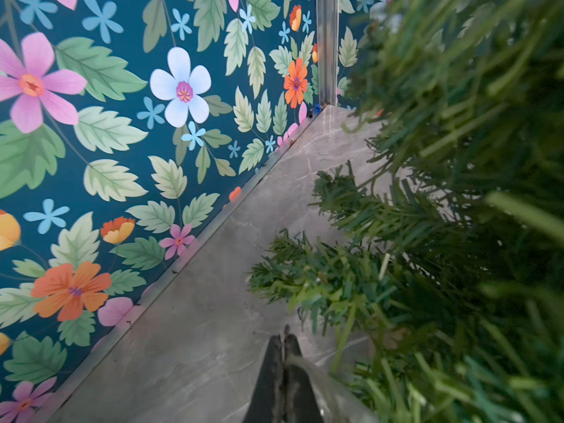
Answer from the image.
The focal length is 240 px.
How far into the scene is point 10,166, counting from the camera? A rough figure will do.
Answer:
22 cm
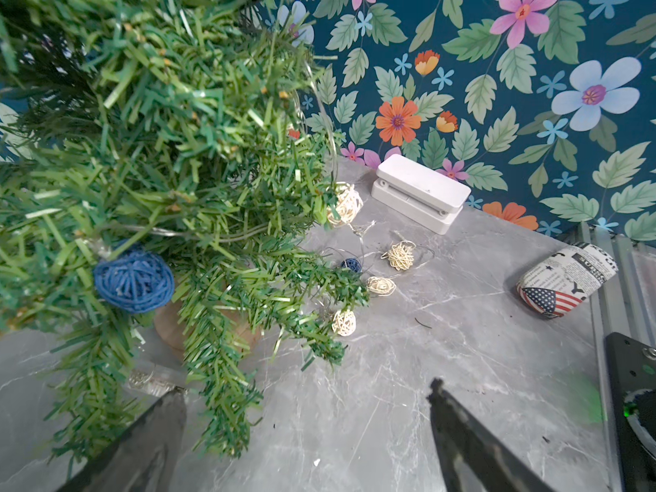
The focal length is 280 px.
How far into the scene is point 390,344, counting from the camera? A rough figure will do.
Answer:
33 cm
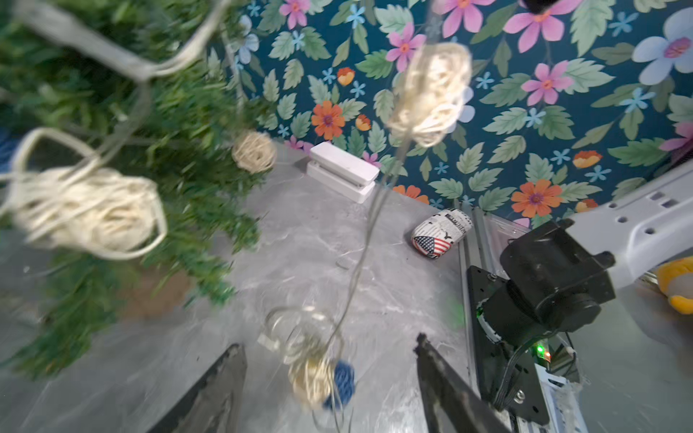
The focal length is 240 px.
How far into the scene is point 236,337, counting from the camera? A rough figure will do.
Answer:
26 cm
